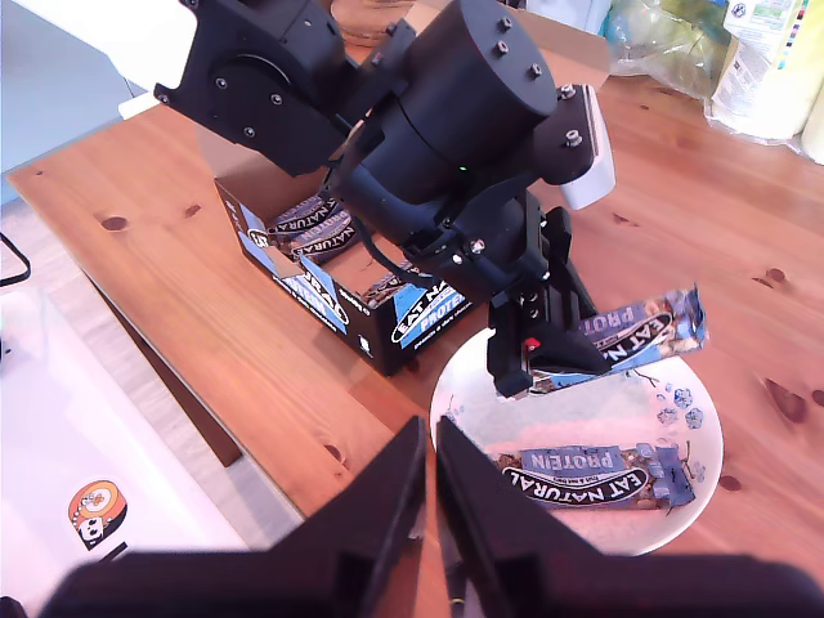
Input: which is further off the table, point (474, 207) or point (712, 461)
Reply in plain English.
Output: The one that's higher is point (474, 207).
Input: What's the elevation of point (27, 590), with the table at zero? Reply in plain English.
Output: Measured up from the table, point (27, 590) is at 22 millimetres.
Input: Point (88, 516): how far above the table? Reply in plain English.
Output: Measured up from the table, point (88, 516) is at 22 millimetres.
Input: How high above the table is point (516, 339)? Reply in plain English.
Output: Relative to the table, the height of point (516, 339) is 153 millimetres.
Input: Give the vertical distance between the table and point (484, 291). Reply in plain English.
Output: Relative to the table, the height of point (484, 291) is 160 millimetres.
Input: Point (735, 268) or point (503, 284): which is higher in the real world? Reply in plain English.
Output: Of point (735, 268) and point (503, 284), point (503, 284) is higher.
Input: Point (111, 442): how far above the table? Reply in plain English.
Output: Measured up from the table, point (111, 442) is at 16 millimetres.
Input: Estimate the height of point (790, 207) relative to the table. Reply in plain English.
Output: Measured up from the table, point (790, 207) is at 0 millimetres.
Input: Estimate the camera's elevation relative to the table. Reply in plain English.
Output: The lens's height over the table is 392 millimetres.
